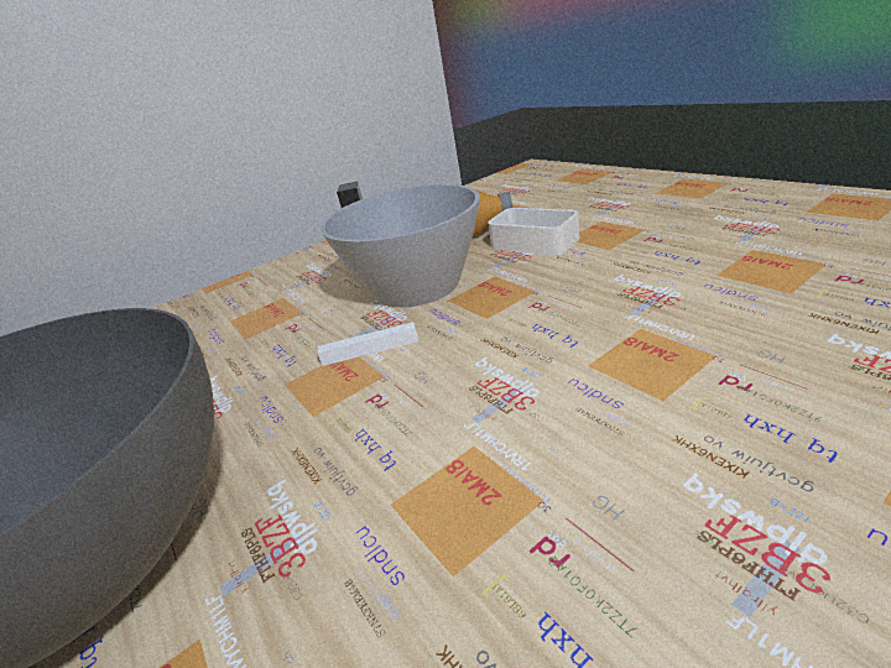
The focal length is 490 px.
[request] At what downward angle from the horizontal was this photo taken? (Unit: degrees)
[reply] 31
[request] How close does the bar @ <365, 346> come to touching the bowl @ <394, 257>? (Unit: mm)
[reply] 46
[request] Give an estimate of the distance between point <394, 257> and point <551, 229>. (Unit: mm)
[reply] 188
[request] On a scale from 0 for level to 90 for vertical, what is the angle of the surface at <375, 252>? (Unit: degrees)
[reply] 72
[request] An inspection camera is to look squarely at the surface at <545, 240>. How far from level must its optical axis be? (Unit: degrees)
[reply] 0
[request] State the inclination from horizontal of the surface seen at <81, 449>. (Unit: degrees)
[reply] 47
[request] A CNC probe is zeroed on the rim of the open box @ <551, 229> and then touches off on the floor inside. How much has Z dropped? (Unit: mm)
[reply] 27
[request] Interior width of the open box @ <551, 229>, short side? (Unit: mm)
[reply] 49
